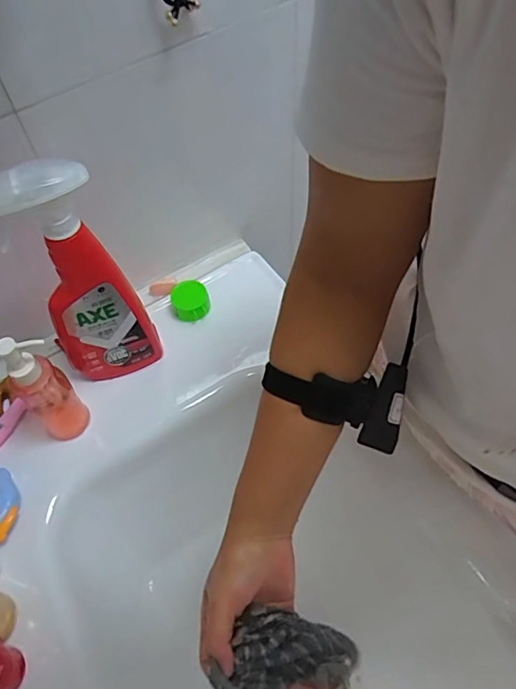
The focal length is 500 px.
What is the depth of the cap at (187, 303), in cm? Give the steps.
Endpoints: (190, 279), (190, 322)
Actual span: about 5.3 cm
Span in pixels = 322 - 279 = 43 px
Distance = focal length * actual span / span in pixels = 500 * 5.3 / 43 = 61.6 cm
